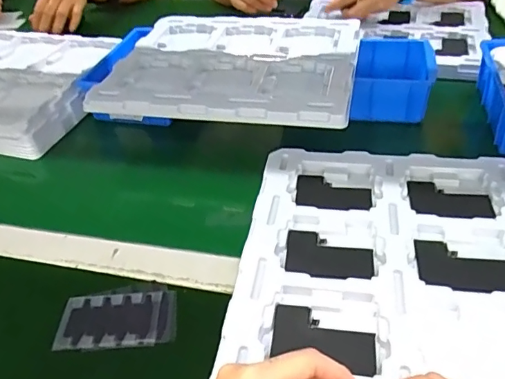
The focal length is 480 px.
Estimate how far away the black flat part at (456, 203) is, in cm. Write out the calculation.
Endpoints: (408, 195), (493, 208)
True size ≈ 8.8 cm
Size in the image = √((493 − 408)² + (208 − 195)²) = 86 px
Depth = focal length × true size / size in the image = 480 × 8.8 / 86 = 49.1 cm
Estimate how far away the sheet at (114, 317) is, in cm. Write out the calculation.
Endpoints: (59, 322), (176, 313)
True size ≈ 10.0 cm
Size in the image = √((176 − 59)² + (322 − 313)²) = 117 px
Depth = focal length × true size / size in the image = 480 × 10.0 / 117 = 41.0 cm
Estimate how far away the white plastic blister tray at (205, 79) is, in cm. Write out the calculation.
Endpoints: (85, 93), (350, 100)
True size ≈ 35.2 cm
Size in the image = √((350 − 85)² + (100 − 93)²) = 265 px
Depth = focal length × true size / size in the image = 480 × 35.2 / 265 = 63.8 cm
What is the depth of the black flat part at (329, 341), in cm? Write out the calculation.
Endpoints: (273, 328), (375, 350)
True size ≈ 8.2 cm
Size in the image = √((375 − 273)² + (350 − 328)²) = 104 px
Depth = focal length × true size / size in the image = 480 × 8.2 / 104 = 37.8 cm
